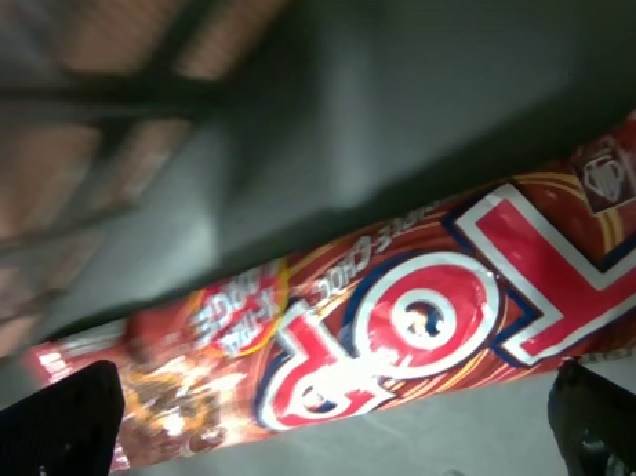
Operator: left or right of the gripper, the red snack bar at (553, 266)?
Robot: right
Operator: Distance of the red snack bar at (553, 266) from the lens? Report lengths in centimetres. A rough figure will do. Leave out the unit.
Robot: 9
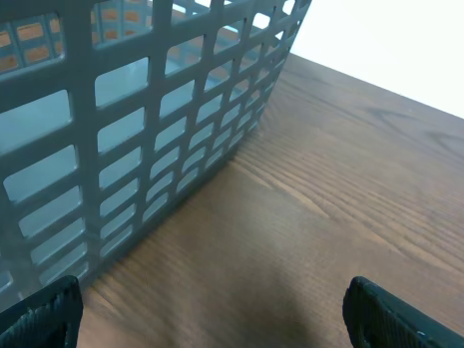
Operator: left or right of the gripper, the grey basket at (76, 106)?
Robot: left
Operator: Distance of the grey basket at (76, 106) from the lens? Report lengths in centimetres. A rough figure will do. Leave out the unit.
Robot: 11
